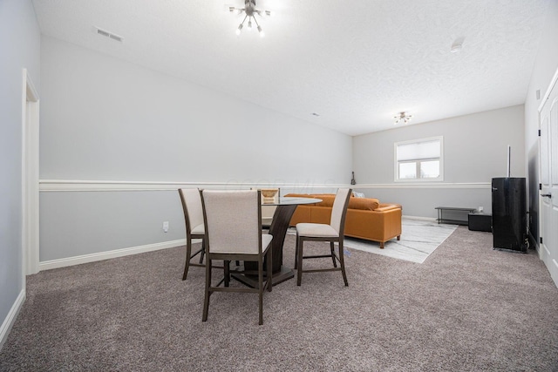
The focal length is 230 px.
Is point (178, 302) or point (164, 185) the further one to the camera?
point (164, 185)

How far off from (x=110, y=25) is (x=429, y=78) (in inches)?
177

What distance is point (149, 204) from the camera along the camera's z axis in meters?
3.41

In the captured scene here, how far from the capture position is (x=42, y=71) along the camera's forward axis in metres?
2.67

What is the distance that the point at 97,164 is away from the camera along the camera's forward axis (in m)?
3.00

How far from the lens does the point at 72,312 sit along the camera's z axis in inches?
67.5

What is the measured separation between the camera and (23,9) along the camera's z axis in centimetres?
195

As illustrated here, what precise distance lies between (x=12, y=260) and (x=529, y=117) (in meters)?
6.92

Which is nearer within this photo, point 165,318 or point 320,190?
point 165,318

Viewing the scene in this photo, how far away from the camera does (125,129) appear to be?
3229 millimetres

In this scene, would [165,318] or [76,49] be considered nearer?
[165,318]

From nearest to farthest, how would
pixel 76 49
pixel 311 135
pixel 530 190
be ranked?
pixel 76 49, pixel 530 190, pixel 311 135

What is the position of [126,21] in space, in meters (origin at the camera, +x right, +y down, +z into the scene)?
(-1.64, -1.78, 2.52)

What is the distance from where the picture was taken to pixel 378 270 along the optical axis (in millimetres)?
2561

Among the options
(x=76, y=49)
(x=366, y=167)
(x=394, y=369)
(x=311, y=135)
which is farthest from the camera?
(x=366, y=167)

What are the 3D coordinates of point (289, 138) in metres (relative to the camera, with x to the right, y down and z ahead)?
(0.27, -1.16, 5.77)

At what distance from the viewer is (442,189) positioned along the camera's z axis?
618 centimetres

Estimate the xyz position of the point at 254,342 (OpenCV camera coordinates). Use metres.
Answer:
(-0.15, 0.92, 1.37)

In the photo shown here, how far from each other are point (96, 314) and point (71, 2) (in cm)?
286

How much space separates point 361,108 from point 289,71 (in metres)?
2.34

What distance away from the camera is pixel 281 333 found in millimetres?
1462

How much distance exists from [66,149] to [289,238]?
3.28 meters

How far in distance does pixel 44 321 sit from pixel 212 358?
130 cm
